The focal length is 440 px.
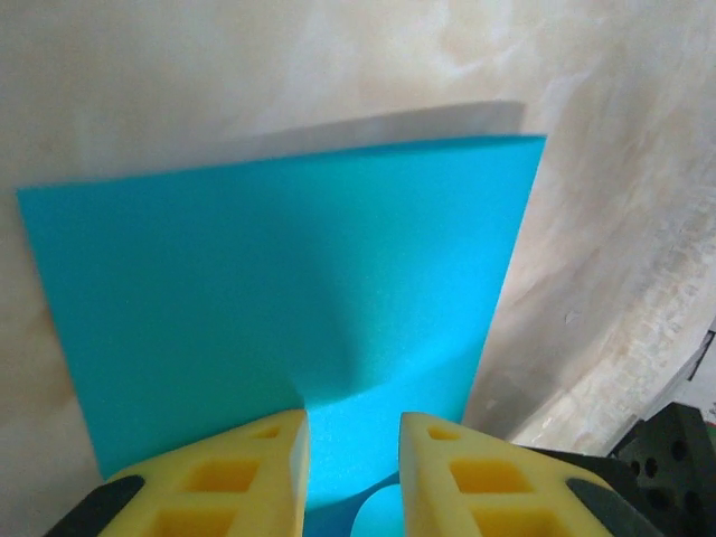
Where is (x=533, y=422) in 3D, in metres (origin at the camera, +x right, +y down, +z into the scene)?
(0.087, 0.071, 0.208)

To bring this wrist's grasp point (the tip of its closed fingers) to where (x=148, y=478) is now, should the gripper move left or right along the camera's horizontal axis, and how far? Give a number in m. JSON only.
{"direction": "left", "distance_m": 0.031}

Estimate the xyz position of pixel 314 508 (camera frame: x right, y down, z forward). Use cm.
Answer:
(-0.9, 6.1, 11.3)

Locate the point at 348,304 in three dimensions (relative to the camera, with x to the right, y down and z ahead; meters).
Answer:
(0.000, 0.006, 0.087)

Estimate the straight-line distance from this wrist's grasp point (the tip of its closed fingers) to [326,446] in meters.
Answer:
0.014

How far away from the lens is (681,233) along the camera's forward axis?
24.7 cm

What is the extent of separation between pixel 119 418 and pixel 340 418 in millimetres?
50

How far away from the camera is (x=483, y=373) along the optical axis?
0.148 metres

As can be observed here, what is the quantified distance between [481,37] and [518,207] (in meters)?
0.042

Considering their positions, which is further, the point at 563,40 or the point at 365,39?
the point at 563,40

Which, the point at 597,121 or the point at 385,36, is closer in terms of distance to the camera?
the point at 385,36

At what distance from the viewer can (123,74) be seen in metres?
0.050

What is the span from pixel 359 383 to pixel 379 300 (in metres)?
0.021

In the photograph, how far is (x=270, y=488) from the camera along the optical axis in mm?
63

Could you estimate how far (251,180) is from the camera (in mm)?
63

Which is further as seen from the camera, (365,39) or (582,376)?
(582,376)

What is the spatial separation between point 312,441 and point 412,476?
0.092 feet

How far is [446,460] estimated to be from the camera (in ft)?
0.231

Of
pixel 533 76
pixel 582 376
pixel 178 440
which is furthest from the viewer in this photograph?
pixel 582 376

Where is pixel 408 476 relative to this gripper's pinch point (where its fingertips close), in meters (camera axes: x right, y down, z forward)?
(0.010, 0.004, -0.011)

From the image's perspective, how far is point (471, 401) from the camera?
0.150 metres

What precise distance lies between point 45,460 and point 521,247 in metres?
0.120

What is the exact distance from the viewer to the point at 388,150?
0.078m

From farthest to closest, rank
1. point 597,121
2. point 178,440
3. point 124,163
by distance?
1. point 597,121
2. point 178,440
3. point 124,163

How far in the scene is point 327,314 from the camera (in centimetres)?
8.4

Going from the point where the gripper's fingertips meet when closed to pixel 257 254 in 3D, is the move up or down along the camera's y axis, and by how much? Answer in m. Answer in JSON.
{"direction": "up", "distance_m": 0.037}

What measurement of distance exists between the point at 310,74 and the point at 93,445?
0.212 ft
